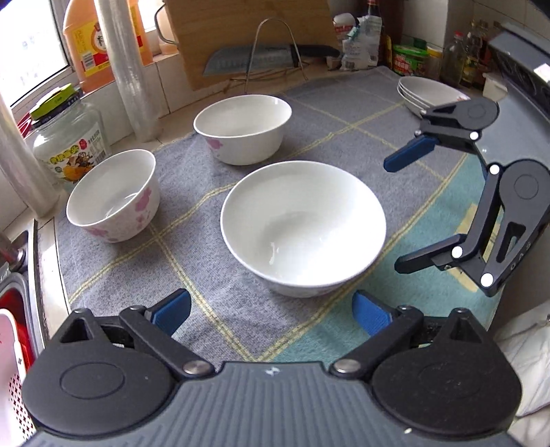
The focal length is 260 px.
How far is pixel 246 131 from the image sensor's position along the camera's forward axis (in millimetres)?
321

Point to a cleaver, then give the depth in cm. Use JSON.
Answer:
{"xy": [241, 60], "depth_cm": 35.4}

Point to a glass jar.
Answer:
(68, 137)

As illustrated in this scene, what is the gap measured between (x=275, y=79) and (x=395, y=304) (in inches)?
19.06

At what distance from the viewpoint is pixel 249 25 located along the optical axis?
335 mm

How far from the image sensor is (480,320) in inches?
6.17

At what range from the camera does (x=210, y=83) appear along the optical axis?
35.1 centimetres

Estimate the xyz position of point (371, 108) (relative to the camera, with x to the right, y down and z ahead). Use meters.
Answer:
(0.169, -0.207, 0.381)

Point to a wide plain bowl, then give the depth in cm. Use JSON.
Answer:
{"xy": [302, 227], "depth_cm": 21.5}

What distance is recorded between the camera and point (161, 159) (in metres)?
0.310

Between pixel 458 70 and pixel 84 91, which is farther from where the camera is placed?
pixel 458 70

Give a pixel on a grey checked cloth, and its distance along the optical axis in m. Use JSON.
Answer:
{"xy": [309, 103], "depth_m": 0.394}

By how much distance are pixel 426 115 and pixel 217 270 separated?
0.235 m

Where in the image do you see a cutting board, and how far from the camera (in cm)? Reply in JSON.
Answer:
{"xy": [247, 38], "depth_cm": 34.3}

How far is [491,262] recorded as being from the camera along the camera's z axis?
0.101 meters

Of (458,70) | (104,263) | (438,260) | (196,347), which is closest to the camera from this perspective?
(438,260)

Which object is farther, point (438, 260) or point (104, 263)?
point (104, 263)

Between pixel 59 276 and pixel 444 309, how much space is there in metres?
0.382

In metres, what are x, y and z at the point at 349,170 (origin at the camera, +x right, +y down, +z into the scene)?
(0.087, -0.067, 0.279)

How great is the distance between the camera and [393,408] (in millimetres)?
38

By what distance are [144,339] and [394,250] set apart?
8.10 inches

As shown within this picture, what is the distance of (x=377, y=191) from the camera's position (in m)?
0.257

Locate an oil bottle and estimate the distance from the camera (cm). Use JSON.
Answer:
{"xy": [92, 44], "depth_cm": 24.6}
